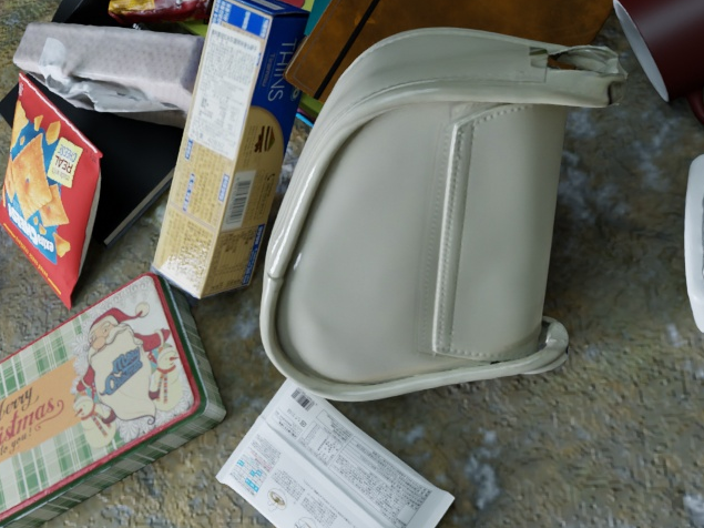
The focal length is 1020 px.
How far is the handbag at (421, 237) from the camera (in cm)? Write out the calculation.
Edges: (437, 28), (437, 388)
True size ≈ 21.1 cm
Apparent size = 388 − 28 = 360 px
Distance = focal length × true size ÷ apparent size = 1020 × 21.1 ÷ 360 = 59.8 cm
